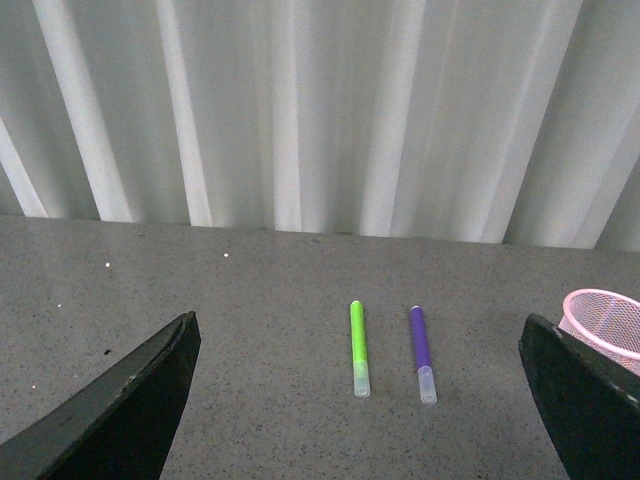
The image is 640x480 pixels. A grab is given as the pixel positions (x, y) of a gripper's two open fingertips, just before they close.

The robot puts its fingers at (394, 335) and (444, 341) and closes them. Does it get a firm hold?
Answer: Yes

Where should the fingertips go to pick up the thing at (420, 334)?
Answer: [[405, 350], [437, 353]]

